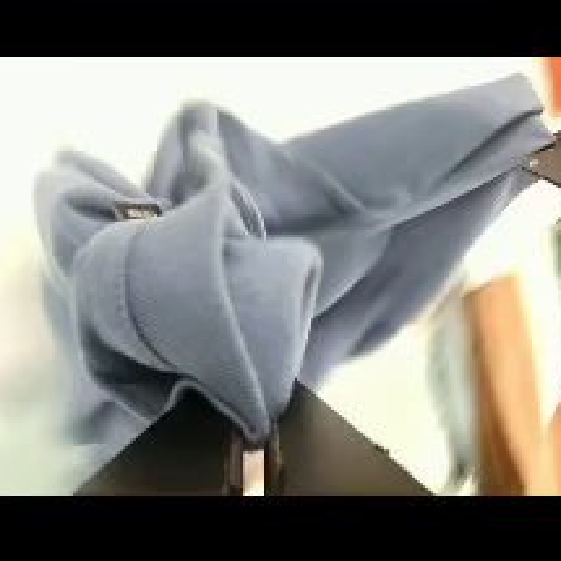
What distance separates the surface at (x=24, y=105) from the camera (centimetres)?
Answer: Approximately 35.1 centimetres
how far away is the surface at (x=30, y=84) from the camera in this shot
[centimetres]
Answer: Approximately 35.2 centimetres
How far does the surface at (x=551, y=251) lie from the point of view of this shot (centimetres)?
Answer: Approximately 106.5 centimetres
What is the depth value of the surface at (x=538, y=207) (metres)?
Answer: Approximately 1.045 metres
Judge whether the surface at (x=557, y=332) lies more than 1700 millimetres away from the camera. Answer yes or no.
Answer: No
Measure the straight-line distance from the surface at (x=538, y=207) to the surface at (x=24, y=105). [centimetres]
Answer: Approximately 89.8 centimetres
